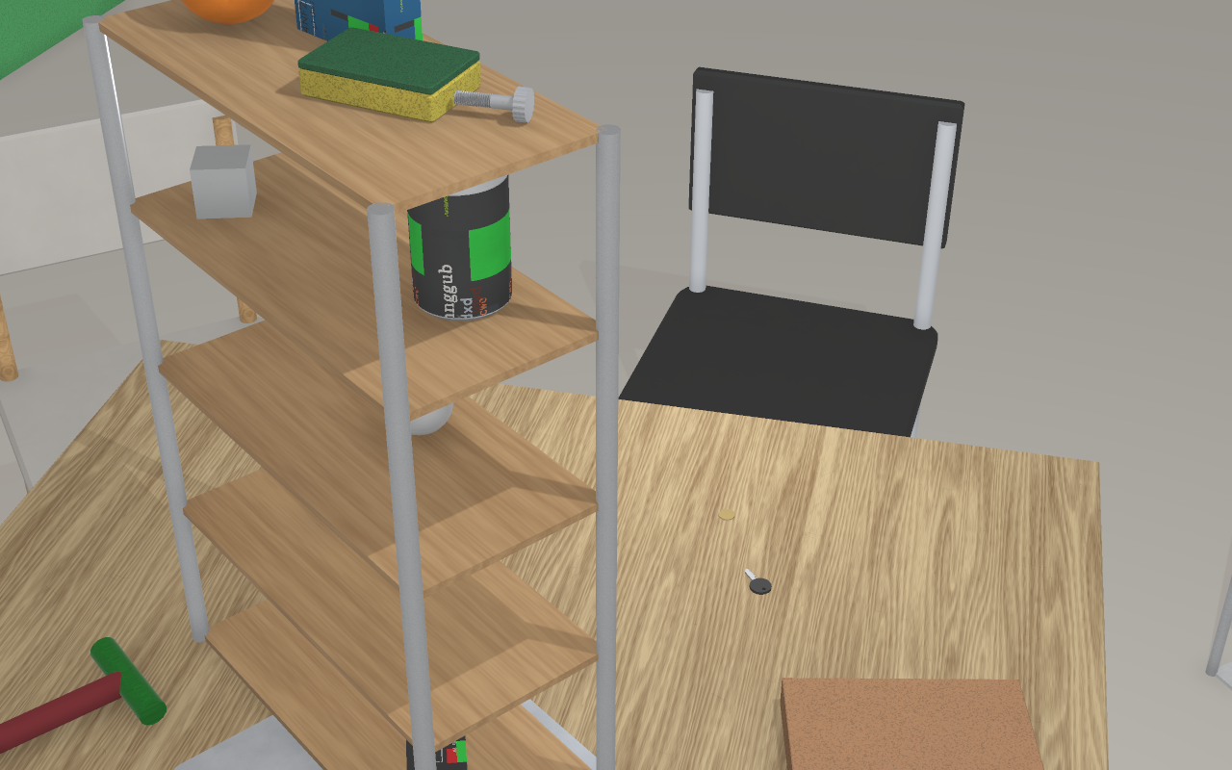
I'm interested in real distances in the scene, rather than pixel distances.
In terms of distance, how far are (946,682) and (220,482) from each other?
82.6cm

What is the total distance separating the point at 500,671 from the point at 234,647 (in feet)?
1.232

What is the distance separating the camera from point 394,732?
153.3 centimetres

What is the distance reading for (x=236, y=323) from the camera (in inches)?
106.84

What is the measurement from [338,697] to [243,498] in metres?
0.207

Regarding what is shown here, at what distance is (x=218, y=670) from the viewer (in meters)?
1.611

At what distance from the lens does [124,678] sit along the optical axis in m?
1.565

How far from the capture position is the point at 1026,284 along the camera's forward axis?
3753 mm

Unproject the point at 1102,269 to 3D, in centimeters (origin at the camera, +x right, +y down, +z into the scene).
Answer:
(111.1, -26.3, 381.0)

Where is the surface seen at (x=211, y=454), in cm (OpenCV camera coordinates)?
(-46.2, 8.0, 190.4)

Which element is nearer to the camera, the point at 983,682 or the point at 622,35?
the point at 983,682

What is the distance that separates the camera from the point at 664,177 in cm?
418.7

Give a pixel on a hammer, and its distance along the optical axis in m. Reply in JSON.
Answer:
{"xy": [89, 698], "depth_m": 1.548}

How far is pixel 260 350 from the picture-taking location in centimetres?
148.7

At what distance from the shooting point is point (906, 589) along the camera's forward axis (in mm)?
1716

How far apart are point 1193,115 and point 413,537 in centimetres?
384.3

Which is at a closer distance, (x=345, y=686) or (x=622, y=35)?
(x=345, y=686)

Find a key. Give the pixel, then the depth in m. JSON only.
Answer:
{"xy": [758, 584], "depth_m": 1.716}

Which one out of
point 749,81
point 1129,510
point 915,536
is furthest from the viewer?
point 1129,510
